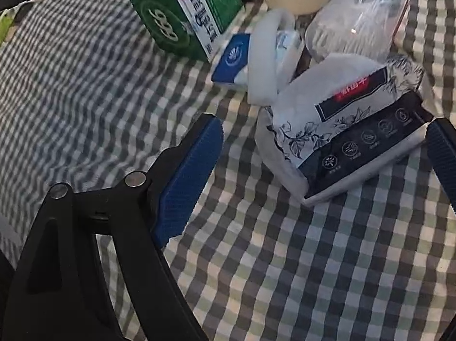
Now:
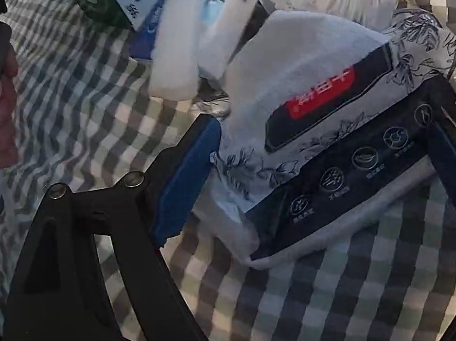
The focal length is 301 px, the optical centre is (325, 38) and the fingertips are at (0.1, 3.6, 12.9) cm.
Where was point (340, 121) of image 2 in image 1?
[357, 110]
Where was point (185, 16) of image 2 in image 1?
[266, 58]
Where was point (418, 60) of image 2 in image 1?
[400, 80]
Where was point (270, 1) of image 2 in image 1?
[313, 49]
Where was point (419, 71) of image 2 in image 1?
[400, 88]
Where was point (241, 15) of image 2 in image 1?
[296, 55]
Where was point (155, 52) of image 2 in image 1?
[248, 79]
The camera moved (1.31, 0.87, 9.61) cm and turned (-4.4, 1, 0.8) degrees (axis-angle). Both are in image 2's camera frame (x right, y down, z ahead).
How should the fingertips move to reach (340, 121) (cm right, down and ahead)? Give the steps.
In image 1: (357, 110)
Lens distortion: too large to triangulate
Estimated depth ≈ 10.1 cm
Right of the camera = (x - centre x) · depth / focal length = (340 - 325) · 10.1 / 301 = 0.5 cm
Down from the camera = (y - centre y) · depth / focal length = (121 - 38) · 10.1 / 301 = 2.8 cm
Offset = (right, down, depth) - fingertips = (0.5, 2.8, 10.1) - (0.1, 3.6, 12.9) = (0.4, -0.8, -2.8) cm
Is that point where the fingertips would close? maybe
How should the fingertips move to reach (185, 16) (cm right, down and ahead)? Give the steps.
In image 1: (266, 58)
Lens distortion: too large to triangulate
Estimated depth ≈ 11.6 cm
Right of the camera ≈ -5.8 cm
Down from the camera ≈ -0.9 cm
Offset = (right, down, depth) - fingertips = (-5.8, -0.9, 11.6) - (0.1, 3.6, 12.9) = (-5.9, -4.5, -1.3) cm
Is that point where the fingertips would close? no
